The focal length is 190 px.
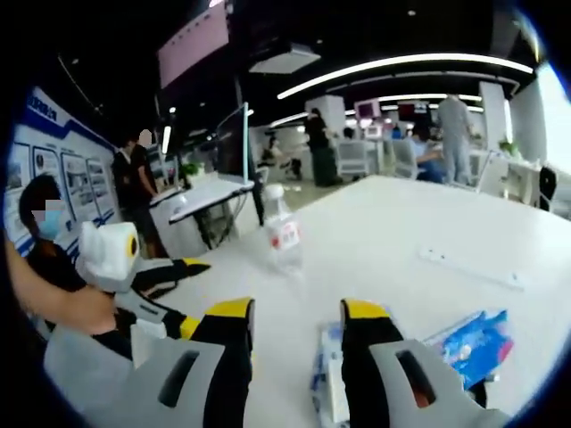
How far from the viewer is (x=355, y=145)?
2.700 meters

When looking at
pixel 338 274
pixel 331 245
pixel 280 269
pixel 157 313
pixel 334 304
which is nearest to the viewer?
pixel 157 313

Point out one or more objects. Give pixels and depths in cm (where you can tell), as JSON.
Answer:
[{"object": "strip", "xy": [468, 267]}, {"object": "packets", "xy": [471, 343]}, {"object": "bottle", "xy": [282, 239], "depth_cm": 33.6}]

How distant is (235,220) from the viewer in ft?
6.354

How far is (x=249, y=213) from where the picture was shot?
1.967 m

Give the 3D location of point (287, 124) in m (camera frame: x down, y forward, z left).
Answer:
(-2.631, 4.944, 0.218)

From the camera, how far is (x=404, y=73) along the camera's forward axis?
328.0 cm

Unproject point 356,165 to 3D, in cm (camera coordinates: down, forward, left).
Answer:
(-80.3, 279.6, -96.4)

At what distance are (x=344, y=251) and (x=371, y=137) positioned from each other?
329.1 centimetres

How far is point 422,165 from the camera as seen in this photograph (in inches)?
70.74

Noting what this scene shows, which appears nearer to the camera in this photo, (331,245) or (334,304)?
(334,304)

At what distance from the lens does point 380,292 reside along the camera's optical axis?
0.279 m

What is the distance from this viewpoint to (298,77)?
363.7 cm

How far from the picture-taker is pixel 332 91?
467.4 cm

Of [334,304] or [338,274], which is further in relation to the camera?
[338,274]

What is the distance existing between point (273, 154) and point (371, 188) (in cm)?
396.7

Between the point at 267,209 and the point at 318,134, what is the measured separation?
3410 millimetres

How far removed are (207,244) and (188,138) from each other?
3818mm
